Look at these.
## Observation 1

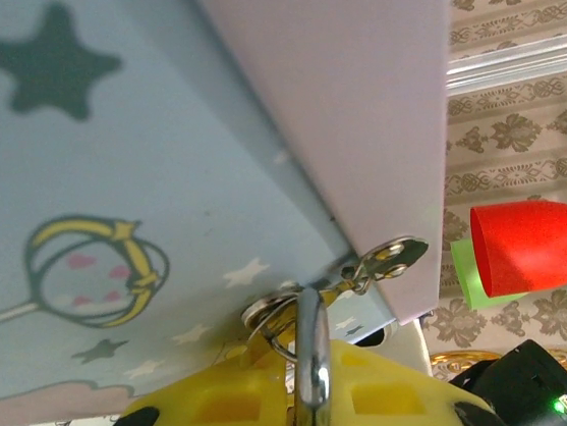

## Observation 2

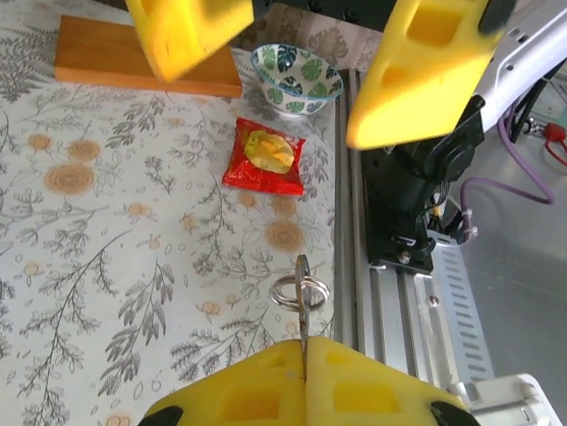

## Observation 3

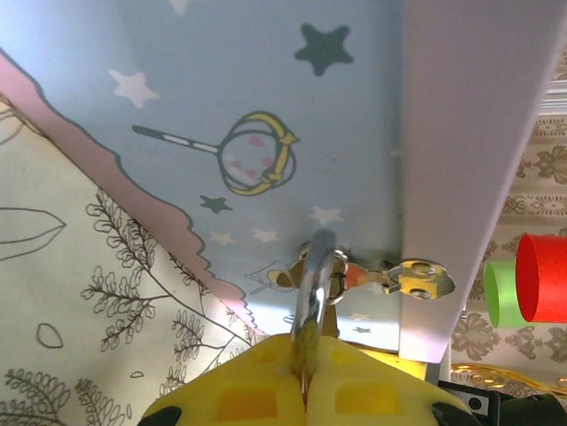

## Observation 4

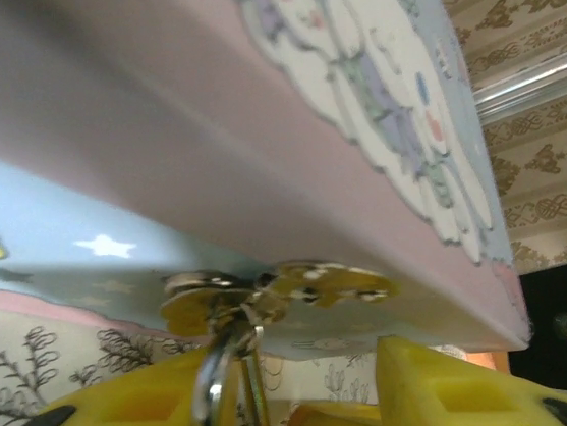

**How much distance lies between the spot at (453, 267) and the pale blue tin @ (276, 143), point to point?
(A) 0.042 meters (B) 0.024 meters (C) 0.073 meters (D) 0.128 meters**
A

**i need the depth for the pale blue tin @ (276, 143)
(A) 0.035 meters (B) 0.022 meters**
A

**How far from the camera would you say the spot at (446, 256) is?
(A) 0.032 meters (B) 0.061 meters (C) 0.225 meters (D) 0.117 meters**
B

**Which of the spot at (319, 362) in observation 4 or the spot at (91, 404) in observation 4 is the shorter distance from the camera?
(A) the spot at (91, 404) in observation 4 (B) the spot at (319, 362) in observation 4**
A

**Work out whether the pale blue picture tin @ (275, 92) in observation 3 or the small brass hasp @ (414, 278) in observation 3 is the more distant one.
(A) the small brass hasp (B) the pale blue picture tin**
A

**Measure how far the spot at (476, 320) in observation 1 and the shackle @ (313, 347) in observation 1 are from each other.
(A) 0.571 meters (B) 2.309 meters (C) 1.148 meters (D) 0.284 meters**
A

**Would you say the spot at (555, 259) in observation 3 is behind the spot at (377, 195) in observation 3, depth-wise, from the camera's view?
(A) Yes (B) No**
A

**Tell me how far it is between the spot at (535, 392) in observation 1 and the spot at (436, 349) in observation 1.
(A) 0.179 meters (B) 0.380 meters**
B

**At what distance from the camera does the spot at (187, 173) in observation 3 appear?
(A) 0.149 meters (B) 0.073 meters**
B

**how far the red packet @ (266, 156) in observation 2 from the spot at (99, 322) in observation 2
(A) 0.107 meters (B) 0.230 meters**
B

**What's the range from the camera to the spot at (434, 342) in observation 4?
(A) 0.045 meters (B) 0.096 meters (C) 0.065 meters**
B

